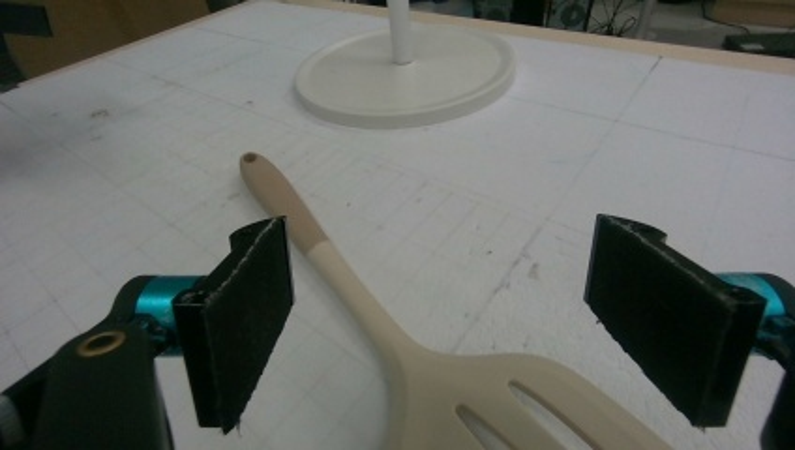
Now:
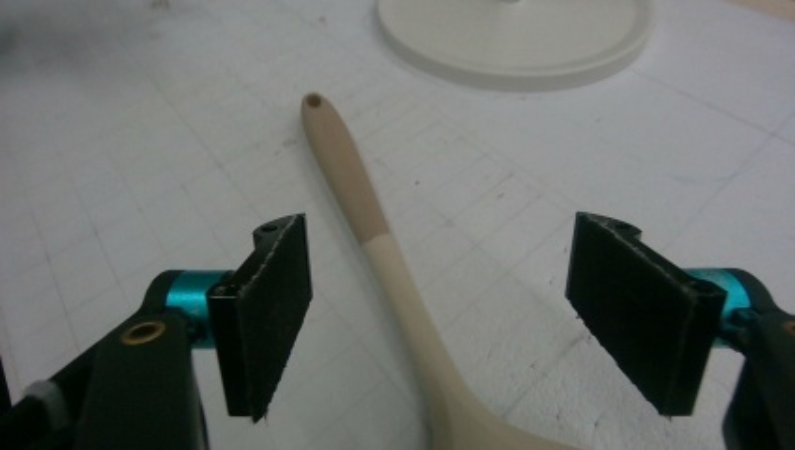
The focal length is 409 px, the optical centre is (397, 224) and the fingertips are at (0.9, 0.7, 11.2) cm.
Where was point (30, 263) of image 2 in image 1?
out of view
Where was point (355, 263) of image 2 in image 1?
[302, 271]
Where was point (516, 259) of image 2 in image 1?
[439, 242]
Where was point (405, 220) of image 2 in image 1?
[343, 233]
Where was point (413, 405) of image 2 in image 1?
[371, 368]
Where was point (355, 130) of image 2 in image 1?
[289, 176]
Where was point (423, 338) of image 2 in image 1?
[372, 314]
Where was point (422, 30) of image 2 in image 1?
[336, 95]
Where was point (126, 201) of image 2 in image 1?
[83, 270]
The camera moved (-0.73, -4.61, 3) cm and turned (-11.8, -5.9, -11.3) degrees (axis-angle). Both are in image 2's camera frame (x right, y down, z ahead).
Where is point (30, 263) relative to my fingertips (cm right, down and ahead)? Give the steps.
Match in image 1: out of view, so can't triangulate
Depth: about 20.3 cm
Right of the camera: about -18.4 cm
Down from the camera: about 2.0 cm
From the fingertips = (right, down, depth) - fingertips = (-18.4, 2.0, 20.3) - (0.9, 0.7, 11.2) = (-19.3, 1.3, 9.1) cm
Between the fingers? no
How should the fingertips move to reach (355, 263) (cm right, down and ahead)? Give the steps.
Match in image 1: (302, 271)
Lens distortion: small
Corrected for the turn = (302, 271) rotated by (11.8, 5.9, 11.3) degrees = (346, 172)
Disparity in y = 172 - 263 = -91 px
Pixels from centre = 172 - 224 = -52 px
Depth = (focal length * move down - pixels from centre * move ahead) / disparity = (409 * (-4.61) - (-52) * 3) / (-91) = (-1885.49 - (-156)) / (-91) = -1729.49 / (-91) = 19.0 cm
Right of the camera = (x - centre x) * depth / focal length = (355 - 397) * 19.0 / 409 = -2.0 cm
Down from the camera = (y - centre y) * depth / focal length = (263 - 224) * 19.0 / 409 = 1.8 cm
From the fingertips = (right, down, depth) - fingertips = (-2.0, 1.8, 19.0) - (0.9, 0.7, 11.2) = (-2.9, 1.1, 7.8) cm
Between the fingers? no
